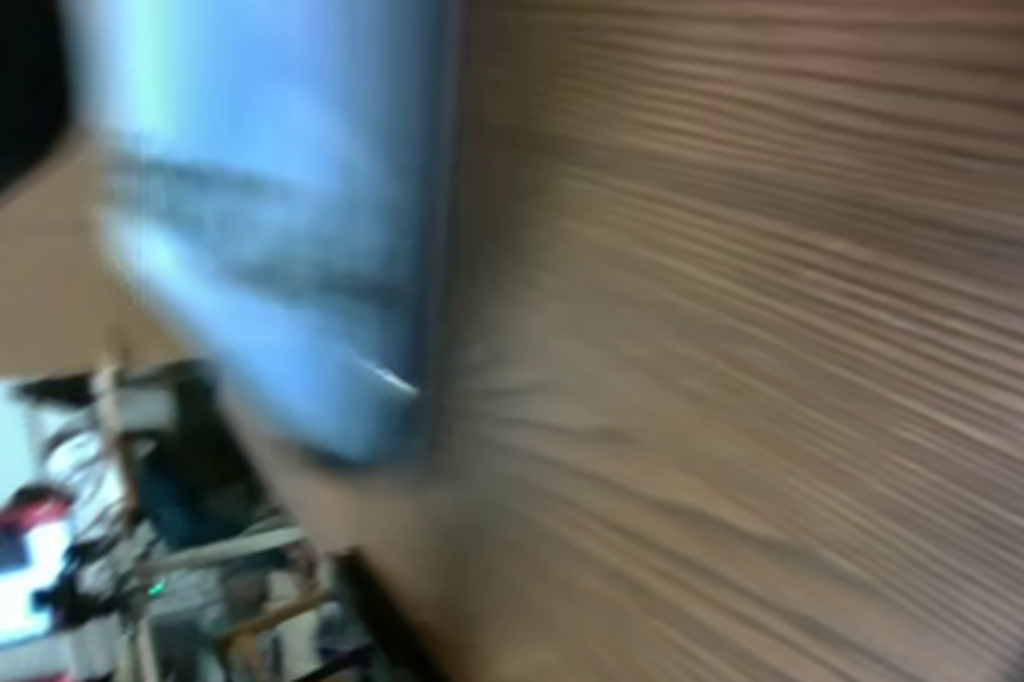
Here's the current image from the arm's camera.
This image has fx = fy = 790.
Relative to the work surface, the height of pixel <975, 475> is 0.0 cm.
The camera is 18.2 cm above the work surface.
